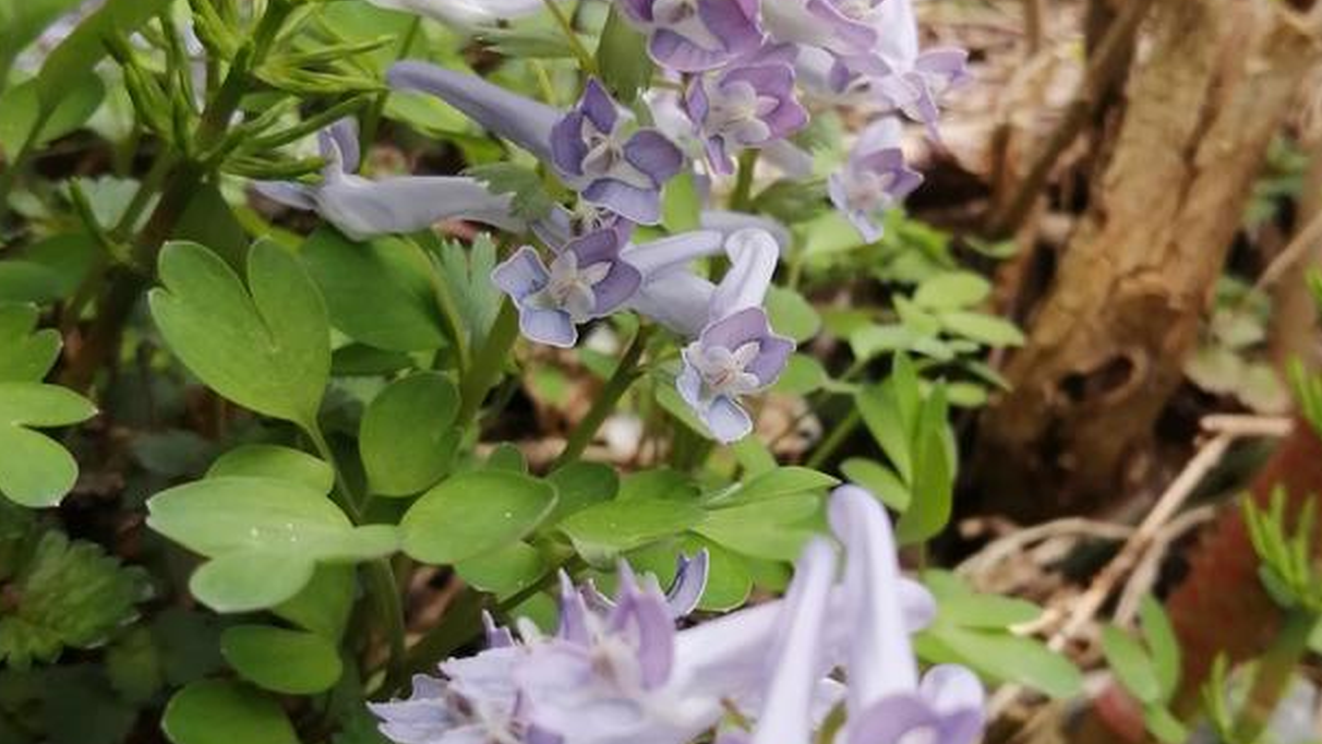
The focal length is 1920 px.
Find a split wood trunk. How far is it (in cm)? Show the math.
Position in the image: (1148, 247)
Opposite edges: (1041, 507), (1255, 1)
Apparent size = sqrt((1255 - 1041)**2 + (507 - 1)**2) = 549 px
Physical size ~ 7.8 cm
Depth = focal length * physical size / apparent size = 1920 * 7.8 / 549 = 27.3 cm
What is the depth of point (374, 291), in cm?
17.8
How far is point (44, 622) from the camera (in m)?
0.18
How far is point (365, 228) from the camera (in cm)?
17.7
